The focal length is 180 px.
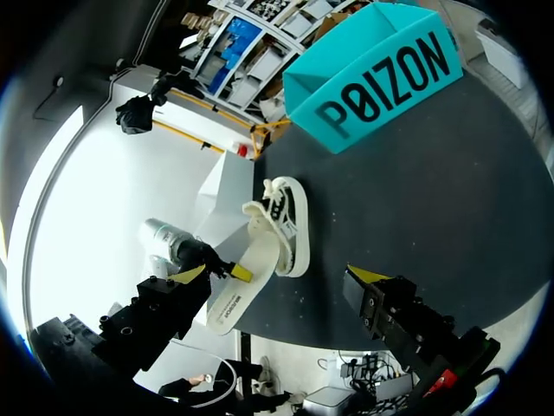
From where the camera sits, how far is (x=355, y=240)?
0.30 metres

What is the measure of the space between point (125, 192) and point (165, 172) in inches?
20.22

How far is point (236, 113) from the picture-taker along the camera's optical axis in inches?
88.43

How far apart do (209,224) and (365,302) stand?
0.66m

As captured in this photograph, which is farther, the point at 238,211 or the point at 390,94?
the point at 238,211

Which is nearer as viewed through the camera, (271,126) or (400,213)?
(400,213)

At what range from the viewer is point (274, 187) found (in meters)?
0.47

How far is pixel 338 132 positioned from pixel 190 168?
6.356 feet

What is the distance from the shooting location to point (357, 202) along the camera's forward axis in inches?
12.76

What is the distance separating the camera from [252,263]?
14.29 inches

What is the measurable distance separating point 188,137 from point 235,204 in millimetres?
1238

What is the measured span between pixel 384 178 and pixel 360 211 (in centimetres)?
7.7

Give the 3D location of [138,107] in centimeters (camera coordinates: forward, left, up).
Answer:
(106.4, 118.6, 84.3)

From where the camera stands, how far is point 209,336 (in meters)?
1.34

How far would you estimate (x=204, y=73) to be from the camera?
2012mm

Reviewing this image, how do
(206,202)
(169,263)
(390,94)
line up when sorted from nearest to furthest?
(390,94) < (169,263) < (206,202)

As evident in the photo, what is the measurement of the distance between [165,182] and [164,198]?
0.18m

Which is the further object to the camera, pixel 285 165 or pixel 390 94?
pixel 285 165

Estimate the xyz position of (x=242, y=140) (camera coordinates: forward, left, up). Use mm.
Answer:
(2377, 469, 884)

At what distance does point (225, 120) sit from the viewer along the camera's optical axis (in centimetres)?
216.9

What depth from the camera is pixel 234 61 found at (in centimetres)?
156.9

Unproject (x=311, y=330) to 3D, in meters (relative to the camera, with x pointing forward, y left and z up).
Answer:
(0.300, -0.069, -0.251)

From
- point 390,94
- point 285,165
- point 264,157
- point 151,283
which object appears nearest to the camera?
point 151,283
